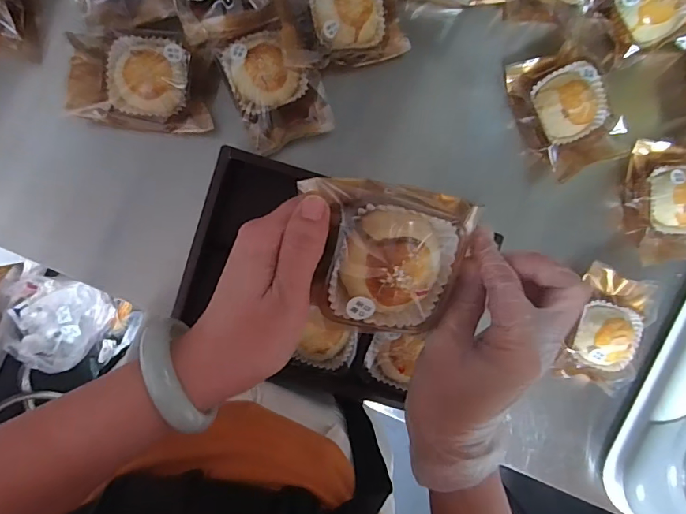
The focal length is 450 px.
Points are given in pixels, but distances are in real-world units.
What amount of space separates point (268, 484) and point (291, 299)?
0.492 feet

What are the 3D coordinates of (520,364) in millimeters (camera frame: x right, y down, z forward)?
(88, 54, 223)

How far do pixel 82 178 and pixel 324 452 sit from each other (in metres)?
1.243

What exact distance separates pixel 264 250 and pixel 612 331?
1.221 ft

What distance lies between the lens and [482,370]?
0.230 m

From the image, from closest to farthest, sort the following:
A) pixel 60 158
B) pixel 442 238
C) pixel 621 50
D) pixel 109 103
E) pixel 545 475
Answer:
pixel 442 238
pixel 109 103
pixel 621 50
pixel 545 475
pixel 60 158

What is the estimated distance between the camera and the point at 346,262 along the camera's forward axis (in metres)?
0.230

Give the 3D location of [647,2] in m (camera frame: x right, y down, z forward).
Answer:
(0.283, -0.236, 0.416)

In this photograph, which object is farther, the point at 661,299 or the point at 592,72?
the point at 661,299

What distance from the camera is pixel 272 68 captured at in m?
0.387

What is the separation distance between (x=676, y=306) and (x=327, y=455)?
0.413 m

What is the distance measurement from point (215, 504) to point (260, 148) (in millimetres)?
283

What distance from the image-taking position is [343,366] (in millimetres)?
421

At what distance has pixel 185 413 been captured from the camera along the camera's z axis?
0.224 m

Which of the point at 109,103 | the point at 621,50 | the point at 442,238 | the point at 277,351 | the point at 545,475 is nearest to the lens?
the point at 277,351

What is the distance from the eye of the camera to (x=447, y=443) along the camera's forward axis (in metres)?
0.247

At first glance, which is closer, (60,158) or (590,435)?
(590,435)

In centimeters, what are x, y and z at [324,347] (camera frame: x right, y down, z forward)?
(-1.6, 8.2, 40.6)

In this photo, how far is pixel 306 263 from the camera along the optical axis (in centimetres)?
22.1

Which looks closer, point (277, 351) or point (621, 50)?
point (277, 351)

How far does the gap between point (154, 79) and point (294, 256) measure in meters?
0.257

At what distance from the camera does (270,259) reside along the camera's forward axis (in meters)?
0.220

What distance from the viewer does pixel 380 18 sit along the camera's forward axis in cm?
40.3
